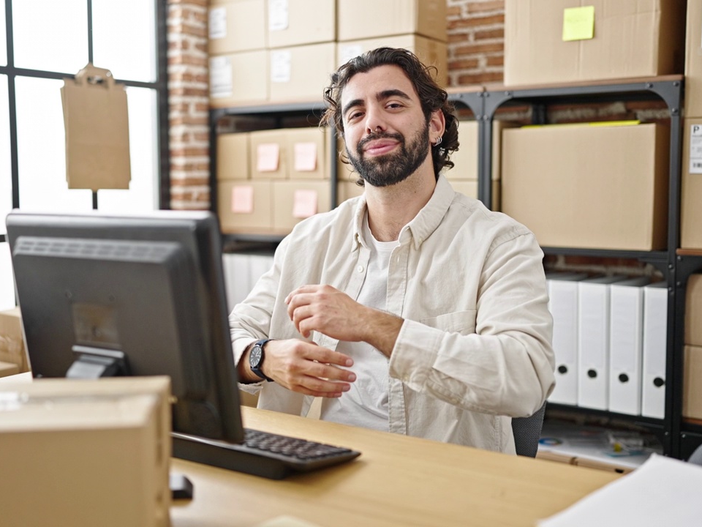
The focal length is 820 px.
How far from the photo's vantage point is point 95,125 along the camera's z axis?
3.08 m

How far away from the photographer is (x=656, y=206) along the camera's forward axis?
2.63m

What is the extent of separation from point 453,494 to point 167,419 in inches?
16.4

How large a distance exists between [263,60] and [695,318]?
6.23ft

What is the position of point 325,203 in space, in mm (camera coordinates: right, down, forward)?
(-100, -236, 3254)

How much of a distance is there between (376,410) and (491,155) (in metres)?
1.45

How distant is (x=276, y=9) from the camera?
10.8 feet

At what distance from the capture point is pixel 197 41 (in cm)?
349

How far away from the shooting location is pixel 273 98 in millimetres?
3346

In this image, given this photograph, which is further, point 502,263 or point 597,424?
point 597,424

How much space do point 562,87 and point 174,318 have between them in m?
2.12

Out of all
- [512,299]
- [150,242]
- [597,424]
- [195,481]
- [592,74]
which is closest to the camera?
[150,242]

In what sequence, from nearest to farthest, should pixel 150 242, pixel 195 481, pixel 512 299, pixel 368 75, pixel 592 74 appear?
pixel 150 242 → pixel 195 481 → pixel 512 299 → pixel 368 75 → pixel 592 74

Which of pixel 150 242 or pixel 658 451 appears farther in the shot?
pixel 658 451

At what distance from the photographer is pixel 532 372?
143cm

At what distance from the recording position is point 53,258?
104 cm

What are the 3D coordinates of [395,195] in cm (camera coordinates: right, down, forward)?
(10, -15, 186)

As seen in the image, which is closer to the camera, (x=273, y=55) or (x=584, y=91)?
(x=584, y=91)

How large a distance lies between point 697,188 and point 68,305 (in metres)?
2.10

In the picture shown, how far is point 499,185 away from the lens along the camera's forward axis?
2909mm

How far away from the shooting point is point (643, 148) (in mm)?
2609

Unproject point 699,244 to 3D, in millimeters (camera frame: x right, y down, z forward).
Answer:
(1075, -58, 2586)

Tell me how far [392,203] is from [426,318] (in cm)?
31
